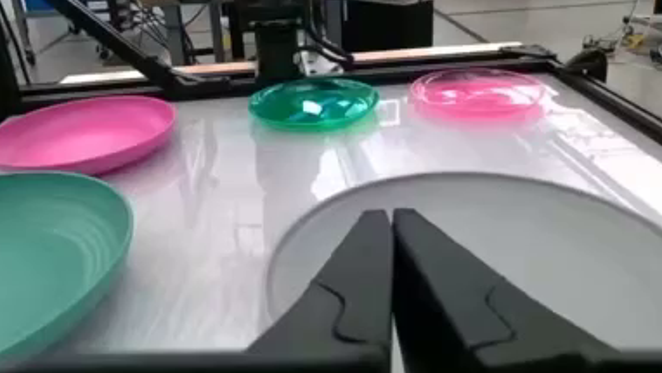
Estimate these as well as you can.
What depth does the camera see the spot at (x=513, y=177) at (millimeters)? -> The depth is 473 mm.
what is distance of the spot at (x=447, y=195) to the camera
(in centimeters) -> Somewhere near 46.5 cm.
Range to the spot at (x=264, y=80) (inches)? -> That's 29.4 in.
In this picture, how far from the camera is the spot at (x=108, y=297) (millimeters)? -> Its depth is about 384 mm.
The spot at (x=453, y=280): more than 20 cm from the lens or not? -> No
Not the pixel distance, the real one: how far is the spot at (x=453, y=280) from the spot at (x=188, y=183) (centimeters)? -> About 47.8 cm, straight-line.
